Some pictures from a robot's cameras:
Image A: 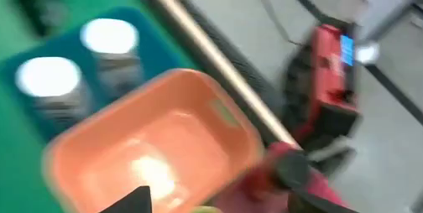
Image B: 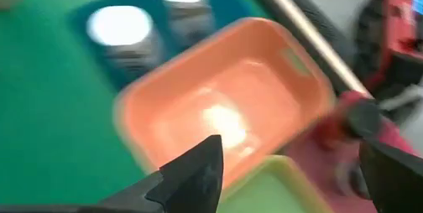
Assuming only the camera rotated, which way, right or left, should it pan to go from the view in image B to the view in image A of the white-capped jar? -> Right.
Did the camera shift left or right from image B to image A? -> Right.
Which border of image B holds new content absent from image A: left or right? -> Left.
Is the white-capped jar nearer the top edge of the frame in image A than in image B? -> No.
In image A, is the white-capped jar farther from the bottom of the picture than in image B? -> No.
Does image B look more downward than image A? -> Yes.
